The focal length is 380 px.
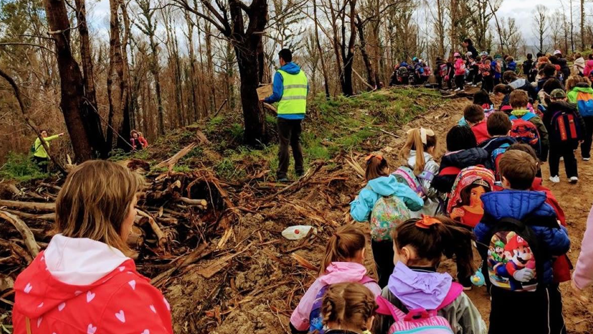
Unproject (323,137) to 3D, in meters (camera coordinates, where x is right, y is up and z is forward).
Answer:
(0.70, 0.77, 9.73)

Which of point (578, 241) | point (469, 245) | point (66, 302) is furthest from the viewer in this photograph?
point (578, 241)

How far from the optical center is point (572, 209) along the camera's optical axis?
553 cm

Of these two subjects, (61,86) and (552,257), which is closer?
(552,257)

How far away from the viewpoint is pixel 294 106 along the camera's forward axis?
6604 mm

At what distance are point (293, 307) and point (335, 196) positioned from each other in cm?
266

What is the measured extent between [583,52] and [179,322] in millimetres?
30574

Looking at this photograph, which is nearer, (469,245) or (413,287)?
(413,287)

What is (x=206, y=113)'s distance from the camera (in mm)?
35205

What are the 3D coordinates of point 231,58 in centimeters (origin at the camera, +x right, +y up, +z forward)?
(-466, 777, 2754)

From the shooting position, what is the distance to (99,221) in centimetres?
161

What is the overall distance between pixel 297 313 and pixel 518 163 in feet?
6.27

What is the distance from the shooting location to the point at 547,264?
2.60 meters

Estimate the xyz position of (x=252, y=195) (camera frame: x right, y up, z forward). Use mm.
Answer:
(-729, -470, 6371)

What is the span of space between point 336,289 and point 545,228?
1.61 m

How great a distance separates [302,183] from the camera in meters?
6.69

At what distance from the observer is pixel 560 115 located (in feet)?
19.2

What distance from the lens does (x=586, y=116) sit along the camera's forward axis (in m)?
6.71

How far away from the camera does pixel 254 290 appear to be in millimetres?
4331

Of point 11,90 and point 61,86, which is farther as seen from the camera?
point 11,90

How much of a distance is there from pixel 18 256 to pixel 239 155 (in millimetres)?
4339

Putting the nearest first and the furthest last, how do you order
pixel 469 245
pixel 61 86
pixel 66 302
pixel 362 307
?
1. pixel 66 302
2. pixel 362 307
3. pixel 469 245
4. pixel 61 86

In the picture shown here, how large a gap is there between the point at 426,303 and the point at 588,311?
2540 mm
